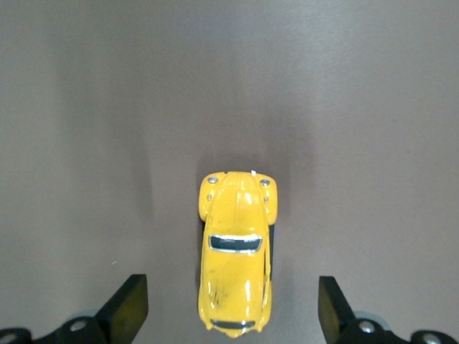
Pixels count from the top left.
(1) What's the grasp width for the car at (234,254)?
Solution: Approximately 0.039m.
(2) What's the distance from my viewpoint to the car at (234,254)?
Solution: Approximately 0.168m.
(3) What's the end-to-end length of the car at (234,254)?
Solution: Approximately 0.095m.
